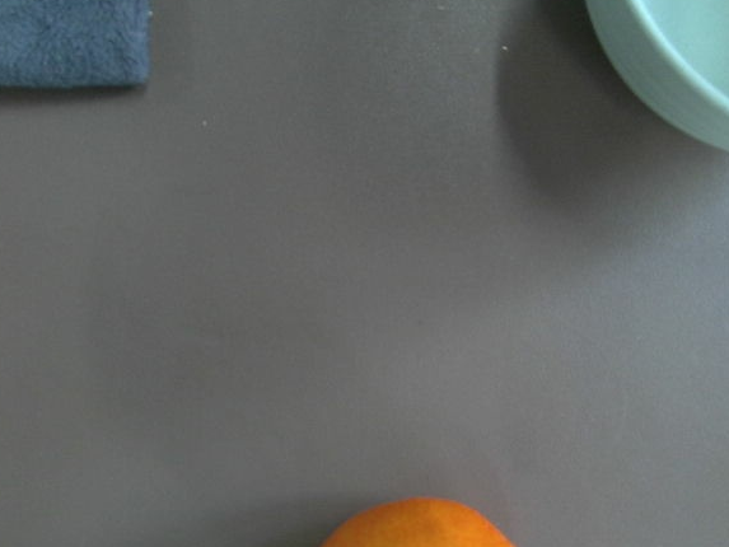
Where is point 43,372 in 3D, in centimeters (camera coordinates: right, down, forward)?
(-10.4, 3.2, 19.1)

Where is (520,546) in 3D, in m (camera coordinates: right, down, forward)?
(0.051, 0.090, 0.191)

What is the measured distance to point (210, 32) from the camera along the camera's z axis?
7.78 inches

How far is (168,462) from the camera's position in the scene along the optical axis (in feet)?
0.62

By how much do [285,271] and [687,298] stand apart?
13.5 centimetres

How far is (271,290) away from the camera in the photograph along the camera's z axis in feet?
0.64

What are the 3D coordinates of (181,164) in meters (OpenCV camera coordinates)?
(-0.060, -0.036, 0.195)

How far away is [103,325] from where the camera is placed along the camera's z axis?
192 mm

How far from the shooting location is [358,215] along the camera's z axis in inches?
7.70

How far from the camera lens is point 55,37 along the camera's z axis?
0.18 metres

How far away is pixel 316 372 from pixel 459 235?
6.6cm

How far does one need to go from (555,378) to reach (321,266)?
8.6cm

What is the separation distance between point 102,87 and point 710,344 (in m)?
0.22

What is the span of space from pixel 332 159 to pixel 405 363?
7.2cm

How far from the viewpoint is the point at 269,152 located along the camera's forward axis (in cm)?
19.6

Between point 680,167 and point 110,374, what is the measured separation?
0.20m

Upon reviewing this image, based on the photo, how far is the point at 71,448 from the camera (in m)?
0.19

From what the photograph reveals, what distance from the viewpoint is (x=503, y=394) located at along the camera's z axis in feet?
0.64
